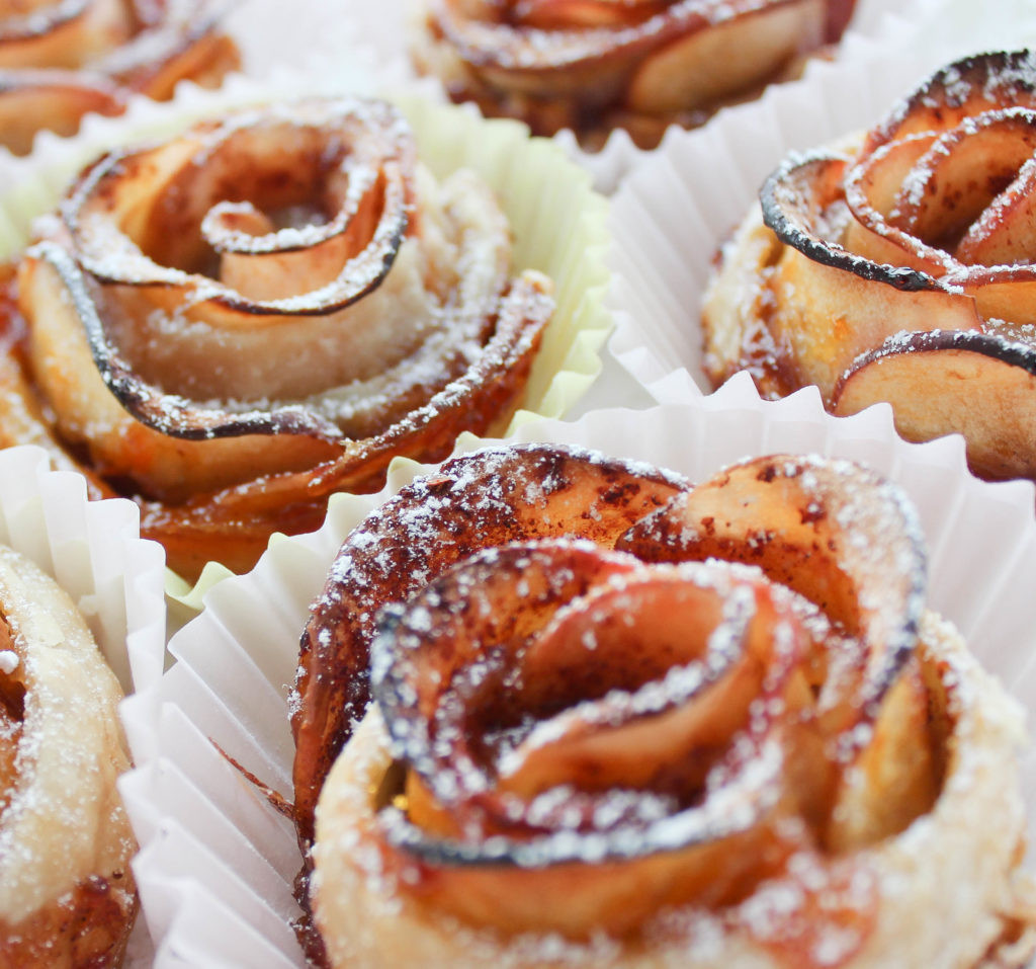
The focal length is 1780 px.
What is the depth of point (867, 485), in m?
0.152
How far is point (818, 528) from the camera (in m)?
0.155
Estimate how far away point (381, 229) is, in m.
0.206
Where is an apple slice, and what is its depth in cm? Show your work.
Location: (432, 551)
Endpoints: (292, 703), (585, 451)
Apparent span = sqrt((585 - 292)^2 + (703 - 451)^2) = 386 px
Actual span: about 3.6 cm
Distance from the camera = focal length * actual span / apparent span = 1780 * 3.6 / 386 = 16.6 cm
